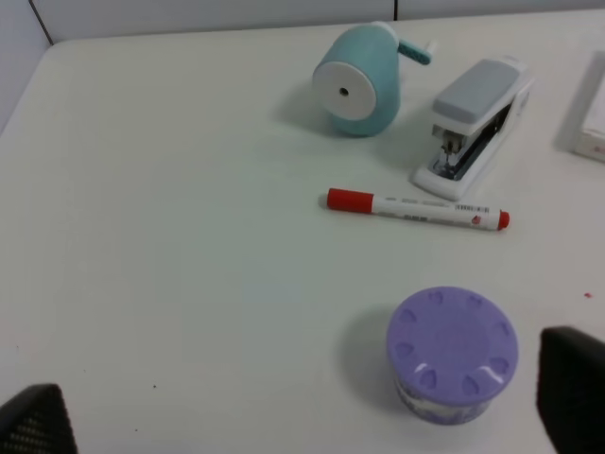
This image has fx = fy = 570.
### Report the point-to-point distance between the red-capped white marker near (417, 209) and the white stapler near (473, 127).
distance from the red-capped white marker to the white stapler is roughly 77mm

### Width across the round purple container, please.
The round purple container measures 76mm across.

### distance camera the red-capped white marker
From where the picture was taken, the red-capped white marker is about 468mm away.

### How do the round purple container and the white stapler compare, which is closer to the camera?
For the round purple container versus the white stapler, closer to the camera is the round purple container.

